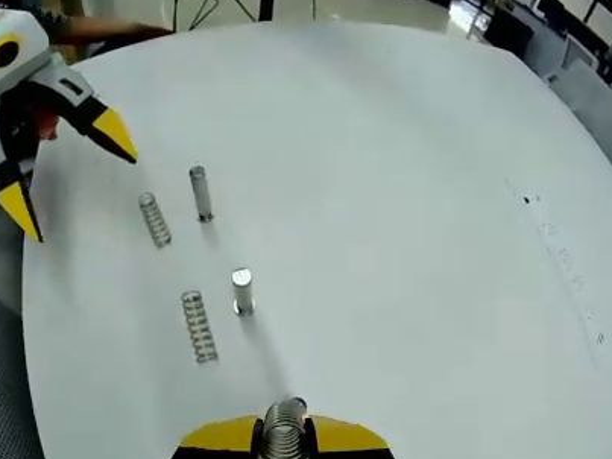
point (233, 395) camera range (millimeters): 195
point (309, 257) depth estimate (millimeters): 263
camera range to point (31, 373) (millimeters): 170
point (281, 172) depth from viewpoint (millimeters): 310
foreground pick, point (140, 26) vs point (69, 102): point (69, 102)
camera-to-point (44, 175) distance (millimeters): 276
